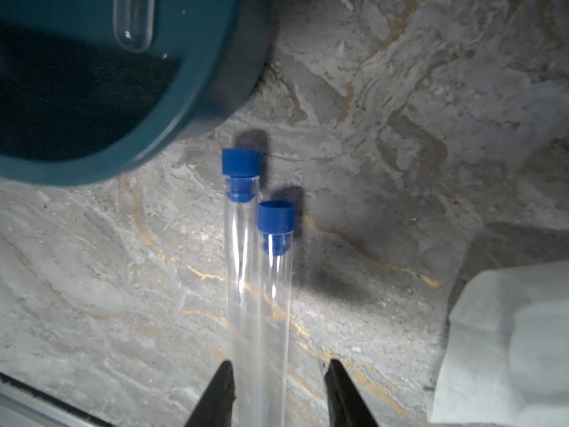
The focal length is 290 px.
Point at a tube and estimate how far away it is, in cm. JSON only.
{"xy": [241, 161], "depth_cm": 11.2}
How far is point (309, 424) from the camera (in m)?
0.150
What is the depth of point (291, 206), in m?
0.116
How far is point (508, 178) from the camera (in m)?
0.106
